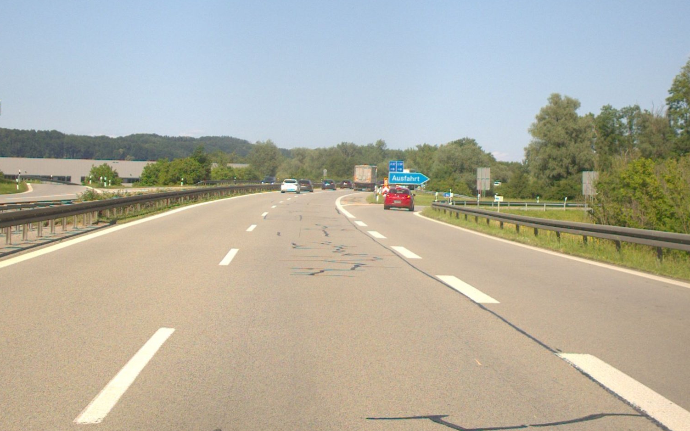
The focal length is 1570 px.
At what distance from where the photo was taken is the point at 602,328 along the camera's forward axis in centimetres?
1691

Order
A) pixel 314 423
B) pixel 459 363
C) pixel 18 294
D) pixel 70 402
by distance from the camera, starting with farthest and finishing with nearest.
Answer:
pixel 18 294 > pixel 459 363 > pixel 70 402 > pixel 314 423

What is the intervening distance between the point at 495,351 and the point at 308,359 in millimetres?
1883

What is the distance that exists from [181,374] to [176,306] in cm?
625

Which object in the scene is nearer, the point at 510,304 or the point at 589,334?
the point at 589,334

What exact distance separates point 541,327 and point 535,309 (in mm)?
2559

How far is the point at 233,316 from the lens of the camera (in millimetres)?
17301

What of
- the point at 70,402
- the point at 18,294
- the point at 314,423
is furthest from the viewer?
the point at 18,294

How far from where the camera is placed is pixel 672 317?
732 inches

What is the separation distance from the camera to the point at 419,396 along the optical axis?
36.5ft

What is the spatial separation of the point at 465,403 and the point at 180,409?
1970 mm

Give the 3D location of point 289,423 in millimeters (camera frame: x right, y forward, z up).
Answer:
(-348, 9968, -1308)

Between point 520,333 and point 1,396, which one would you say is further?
point 520,333

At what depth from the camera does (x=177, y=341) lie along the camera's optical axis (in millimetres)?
14521

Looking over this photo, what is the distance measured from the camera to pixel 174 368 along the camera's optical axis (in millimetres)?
12573

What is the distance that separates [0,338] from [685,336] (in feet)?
22.6

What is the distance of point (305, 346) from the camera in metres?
14.5

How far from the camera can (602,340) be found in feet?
51.2

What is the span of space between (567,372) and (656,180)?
205 feet

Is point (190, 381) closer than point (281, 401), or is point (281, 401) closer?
point (281, 401)

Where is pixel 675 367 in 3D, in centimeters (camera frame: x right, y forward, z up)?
(277, 1330, -127)

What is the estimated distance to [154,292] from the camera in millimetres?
20196

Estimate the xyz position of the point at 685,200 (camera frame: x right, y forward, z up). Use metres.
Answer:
(15.47, 71.96, 0.68)
